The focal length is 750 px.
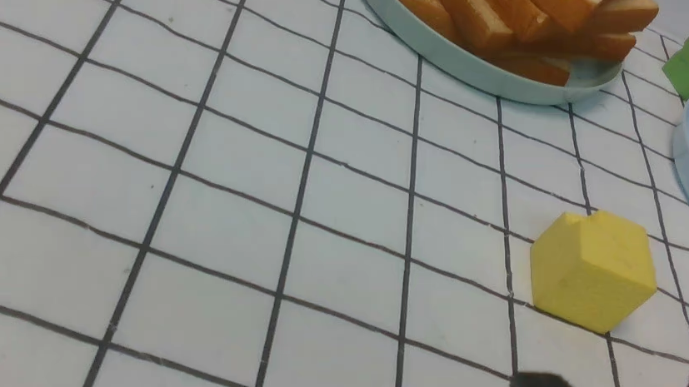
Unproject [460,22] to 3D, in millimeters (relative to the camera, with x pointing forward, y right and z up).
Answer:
(425, 64, 95)

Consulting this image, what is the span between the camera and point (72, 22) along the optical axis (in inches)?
13.24

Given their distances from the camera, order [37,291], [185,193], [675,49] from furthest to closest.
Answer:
[675,49] > [185,193] > [37,291]

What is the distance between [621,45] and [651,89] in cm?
13.0

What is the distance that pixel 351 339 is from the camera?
27.7 cm

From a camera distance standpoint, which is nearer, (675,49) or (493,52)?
(493,52)

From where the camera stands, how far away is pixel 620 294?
1.028 ft

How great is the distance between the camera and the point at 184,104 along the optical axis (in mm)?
330

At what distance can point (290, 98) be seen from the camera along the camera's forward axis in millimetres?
367

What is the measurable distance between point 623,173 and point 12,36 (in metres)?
0.339

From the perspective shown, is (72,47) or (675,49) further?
(675,49)

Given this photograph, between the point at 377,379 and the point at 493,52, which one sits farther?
the point at 493,52

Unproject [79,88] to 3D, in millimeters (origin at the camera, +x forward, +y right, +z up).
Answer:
(309, -108, 43)

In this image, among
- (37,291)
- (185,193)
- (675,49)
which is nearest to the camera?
(37,291)

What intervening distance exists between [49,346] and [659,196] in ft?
1.186

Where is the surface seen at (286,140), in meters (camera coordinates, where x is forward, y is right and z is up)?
(0.343, -0.026, 0.024)

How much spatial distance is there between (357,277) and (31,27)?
0.174 metres

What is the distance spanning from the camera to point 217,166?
312mm

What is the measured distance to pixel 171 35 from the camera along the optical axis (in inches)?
14.22

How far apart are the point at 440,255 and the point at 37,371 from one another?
17.7 centimetres

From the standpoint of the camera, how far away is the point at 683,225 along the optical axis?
441 millimetres

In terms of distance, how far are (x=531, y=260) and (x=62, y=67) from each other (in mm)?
222

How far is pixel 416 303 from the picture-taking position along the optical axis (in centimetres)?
30.5
